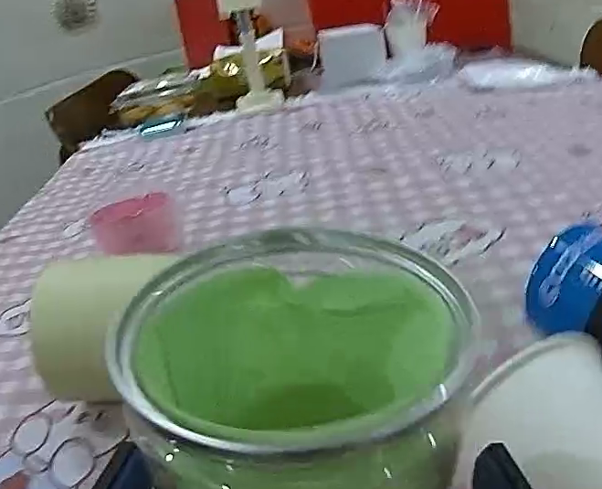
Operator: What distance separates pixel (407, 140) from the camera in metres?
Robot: 0.599 m.
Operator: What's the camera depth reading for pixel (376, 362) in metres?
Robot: 0.125 m.
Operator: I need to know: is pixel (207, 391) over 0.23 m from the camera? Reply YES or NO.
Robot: NO.
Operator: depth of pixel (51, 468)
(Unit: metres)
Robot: 0.253 m.
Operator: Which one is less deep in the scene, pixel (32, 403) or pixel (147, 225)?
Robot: Pixel (32, 403).
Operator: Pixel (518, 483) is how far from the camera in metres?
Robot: 0.092 m.
